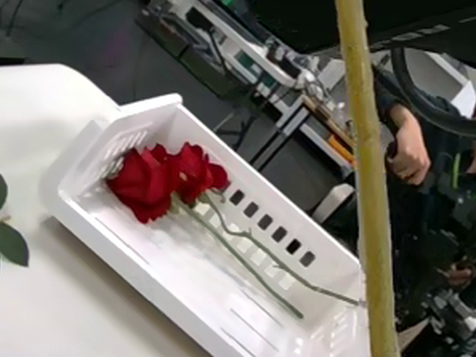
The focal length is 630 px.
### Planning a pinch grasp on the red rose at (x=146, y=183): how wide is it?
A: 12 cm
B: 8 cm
B

